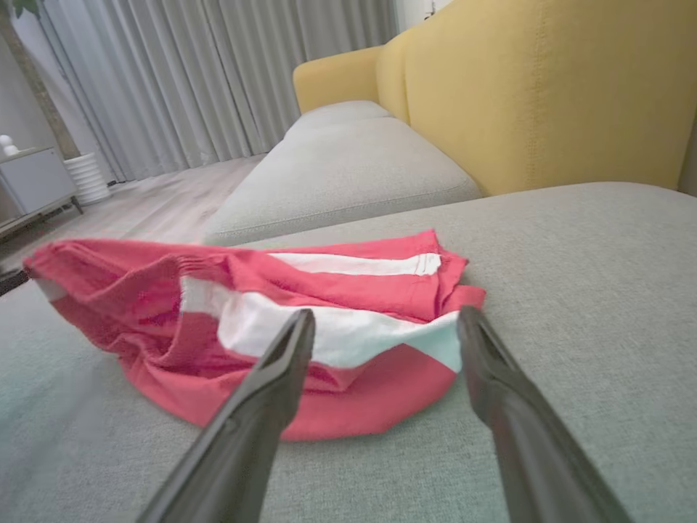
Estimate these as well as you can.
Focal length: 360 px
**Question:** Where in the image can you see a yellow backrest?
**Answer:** 554,95

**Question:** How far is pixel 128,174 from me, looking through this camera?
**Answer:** It's about 3.781 m away.

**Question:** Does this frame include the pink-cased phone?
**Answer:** no

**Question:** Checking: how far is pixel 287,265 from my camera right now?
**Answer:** Roughly 0.255 m.

